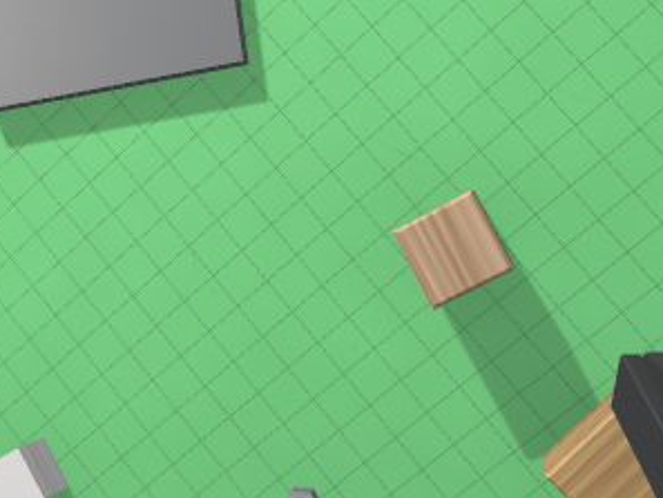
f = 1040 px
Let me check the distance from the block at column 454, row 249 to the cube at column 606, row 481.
0.089 metres
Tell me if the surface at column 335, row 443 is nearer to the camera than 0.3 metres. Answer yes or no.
no
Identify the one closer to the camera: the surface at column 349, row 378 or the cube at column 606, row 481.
the cube at column 606, row 481
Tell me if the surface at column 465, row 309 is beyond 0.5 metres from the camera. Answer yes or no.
no
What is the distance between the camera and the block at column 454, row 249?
0.348 metres
